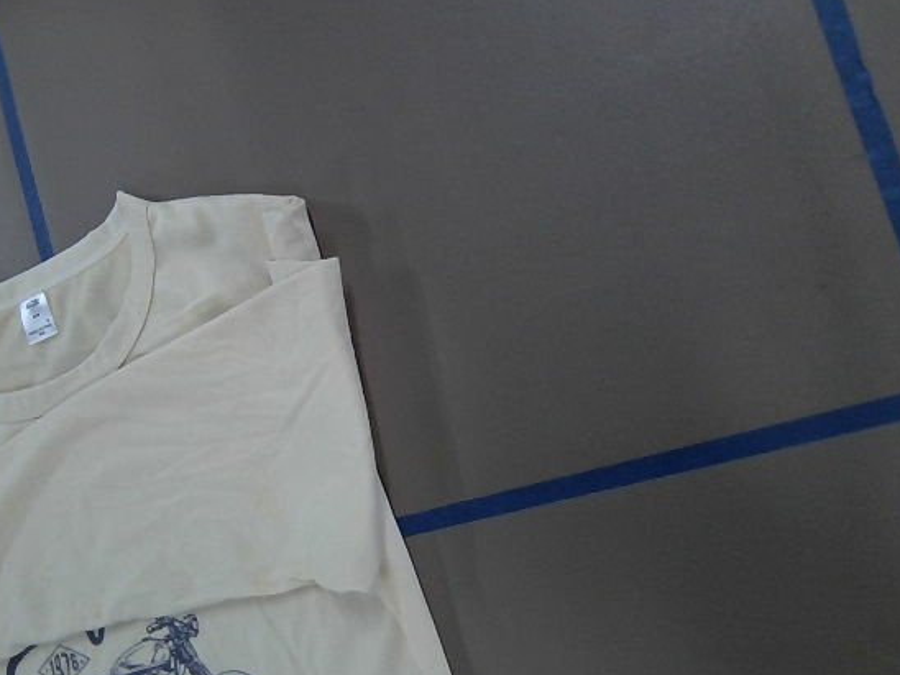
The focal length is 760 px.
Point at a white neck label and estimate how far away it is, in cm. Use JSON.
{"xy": [40, 327], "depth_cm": 43.5}
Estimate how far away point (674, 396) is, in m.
0.315
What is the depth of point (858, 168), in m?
0.290
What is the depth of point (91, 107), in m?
0.421
